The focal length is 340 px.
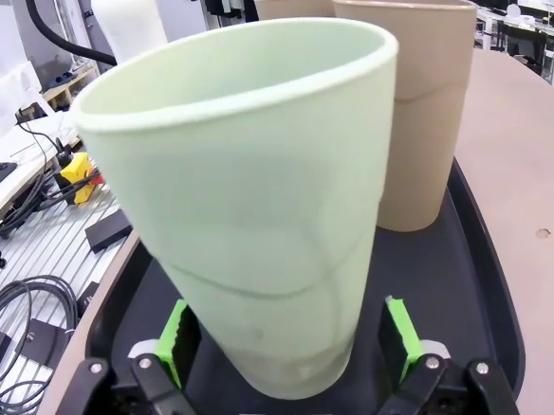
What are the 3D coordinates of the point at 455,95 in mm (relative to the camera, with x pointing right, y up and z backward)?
(101, 64, -166)

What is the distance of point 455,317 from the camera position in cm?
17.9

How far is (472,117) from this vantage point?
0.371 meters

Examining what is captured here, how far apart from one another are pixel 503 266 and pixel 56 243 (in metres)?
0.655

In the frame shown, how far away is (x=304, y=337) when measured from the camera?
106mm

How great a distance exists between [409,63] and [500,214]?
16.6 cm

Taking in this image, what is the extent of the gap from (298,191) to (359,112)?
0.019 m

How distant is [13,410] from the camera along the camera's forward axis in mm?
274

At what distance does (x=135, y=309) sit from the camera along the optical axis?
0.716 ft

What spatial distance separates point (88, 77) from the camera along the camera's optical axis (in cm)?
285.1

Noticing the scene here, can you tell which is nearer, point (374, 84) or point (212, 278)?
point (374, 84)

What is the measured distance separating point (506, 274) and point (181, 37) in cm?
410.1

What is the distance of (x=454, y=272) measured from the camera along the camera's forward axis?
0.204 meters

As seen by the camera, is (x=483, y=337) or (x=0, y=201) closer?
(x=483, y=337)

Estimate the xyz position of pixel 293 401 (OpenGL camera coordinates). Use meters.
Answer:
(0.009, -0.101, -0.158)

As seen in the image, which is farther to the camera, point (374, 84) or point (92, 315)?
point (92, 315)

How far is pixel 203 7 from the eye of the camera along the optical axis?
3279 mm

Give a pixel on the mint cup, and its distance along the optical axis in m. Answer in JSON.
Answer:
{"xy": [260, 202], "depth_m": 0.061}
